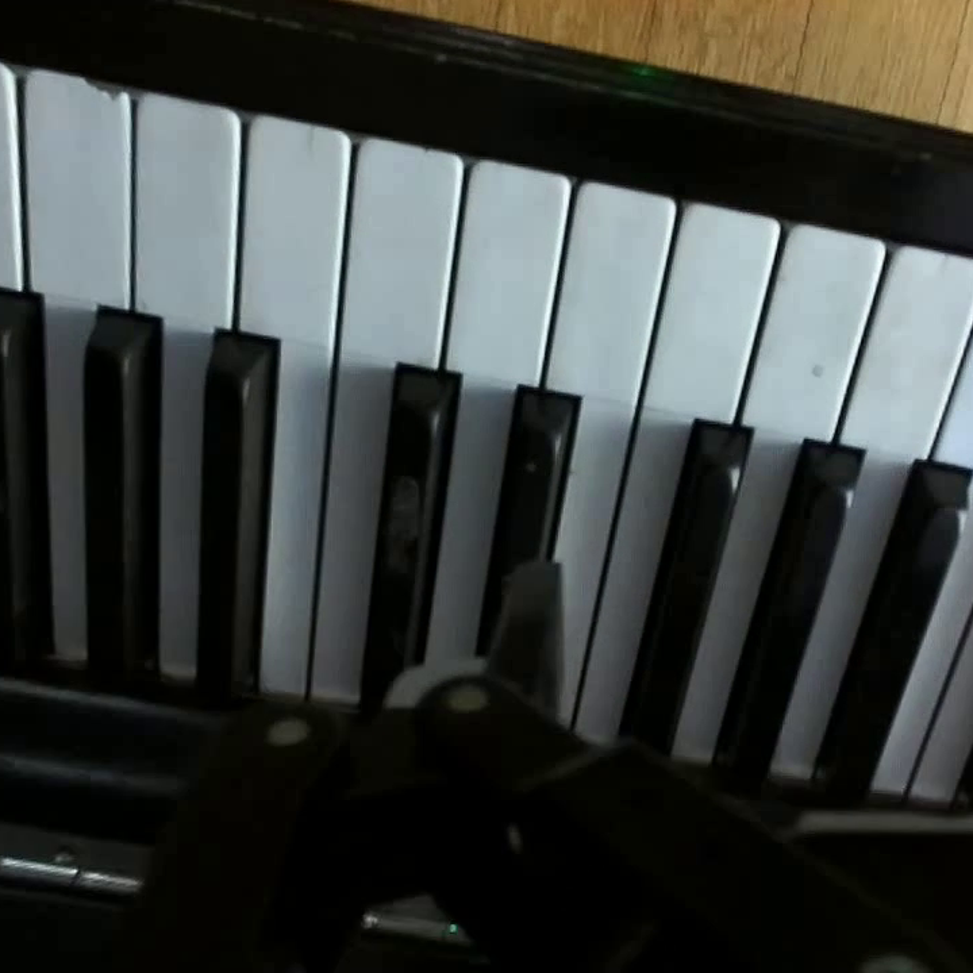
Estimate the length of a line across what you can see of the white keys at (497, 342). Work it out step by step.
True size ≈ 12.3 cm
Edges: (452, 658), (522, 167)
Apparent size = √((522 − 452)² + (658 − 167)²) = 496 px
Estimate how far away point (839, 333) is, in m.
0.228
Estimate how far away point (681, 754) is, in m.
0.271
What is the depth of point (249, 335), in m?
0.229
